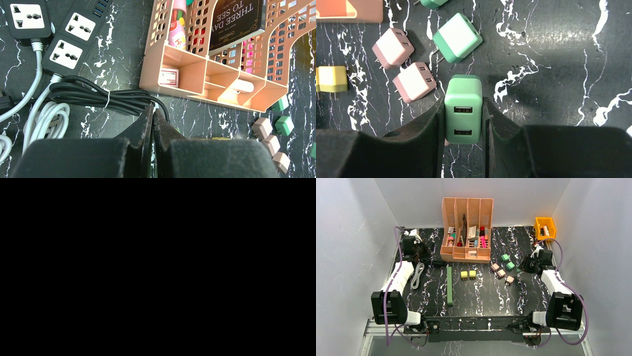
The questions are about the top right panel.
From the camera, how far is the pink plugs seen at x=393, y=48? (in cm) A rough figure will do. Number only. 24
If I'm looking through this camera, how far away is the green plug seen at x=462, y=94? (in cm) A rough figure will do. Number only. 13
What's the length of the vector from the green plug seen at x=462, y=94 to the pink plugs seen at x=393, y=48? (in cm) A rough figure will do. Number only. 16
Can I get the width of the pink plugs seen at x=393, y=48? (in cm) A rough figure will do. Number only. 5
